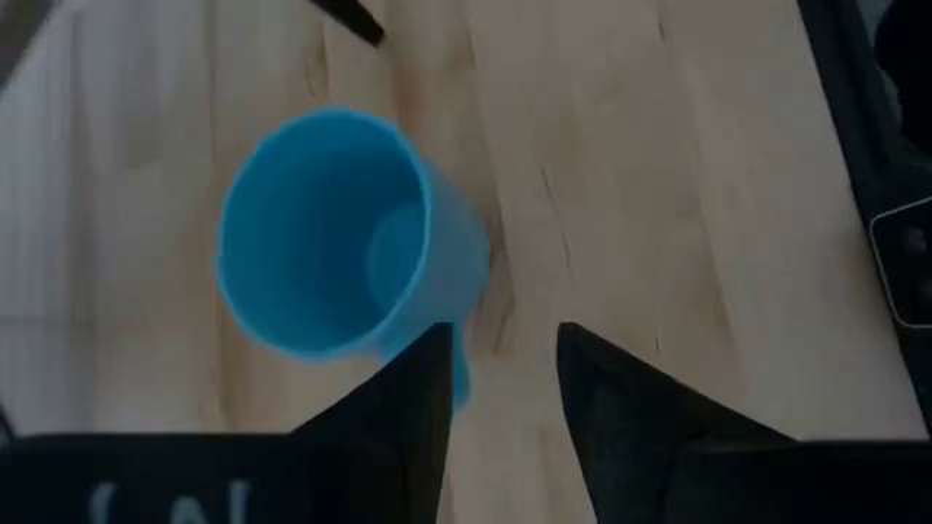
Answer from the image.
**Question:** In this image, is the blue mug less than 8 inches from the tips of the fingers? Return a boolean.
**Answer:** true

